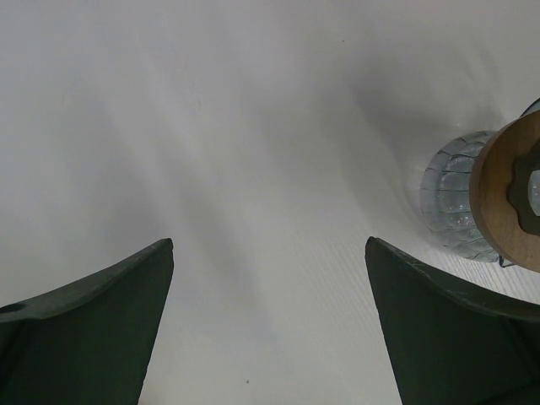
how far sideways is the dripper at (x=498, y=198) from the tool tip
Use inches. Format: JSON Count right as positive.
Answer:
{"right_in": 5.3}
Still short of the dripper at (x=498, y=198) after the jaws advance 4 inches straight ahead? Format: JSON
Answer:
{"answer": false}
